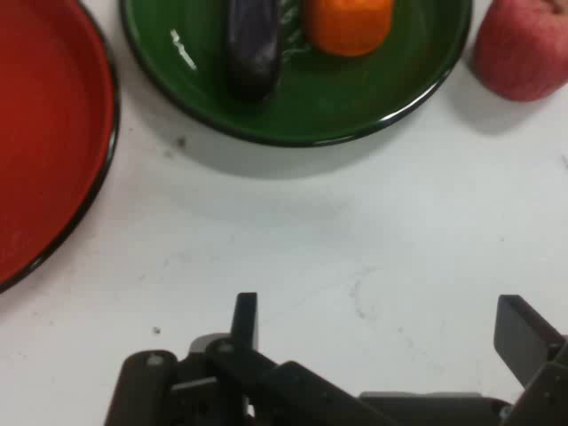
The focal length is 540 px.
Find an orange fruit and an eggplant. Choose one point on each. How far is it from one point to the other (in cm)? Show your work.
Orange fruit: at (348, 25), depth: about 32.5 cm
Eggplant: at (253, 45), depth: about 30.9 cm
Gap across the image: about 5.9 cm
Depth gap = 32.5 - 30.9 = 1.6 cm
Total distance = sqrt(gap across the image^2 + depth gap^2) = sqrt(5.9^2 + 1.6^2) = 6.1 cm
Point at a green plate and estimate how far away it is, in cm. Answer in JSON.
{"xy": [355, 106], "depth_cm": 34.0}
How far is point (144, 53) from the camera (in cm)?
32.0
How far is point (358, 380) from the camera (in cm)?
30.4
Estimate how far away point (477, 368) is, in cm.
30.5
